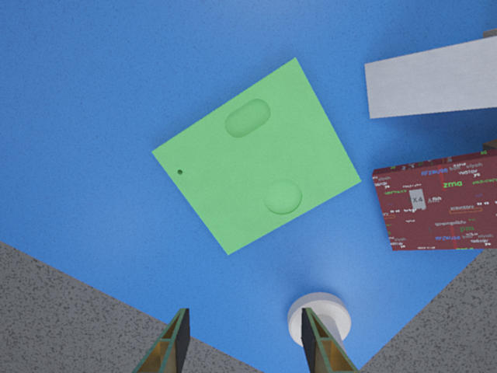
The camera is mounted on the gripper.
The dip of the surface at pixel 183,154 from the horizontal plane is 0°.
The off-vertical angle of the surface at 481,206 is 61°.
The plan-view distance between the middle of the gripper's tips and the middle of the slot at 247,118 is 6 cm.
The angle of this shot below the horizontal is 71°.
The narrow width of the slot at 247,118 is 3 cm.
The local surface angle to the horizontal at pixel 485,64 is 40°.
